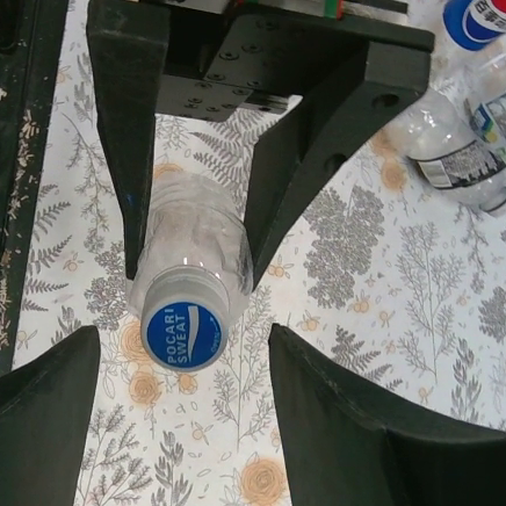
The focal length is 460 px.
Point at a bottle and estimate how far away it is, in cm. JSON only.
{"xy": [192, 288], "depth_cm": 15.2}
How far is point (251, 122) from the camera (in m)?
0.448
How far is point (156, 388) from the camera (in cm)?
40.8
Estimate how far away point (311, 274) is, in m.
0.447
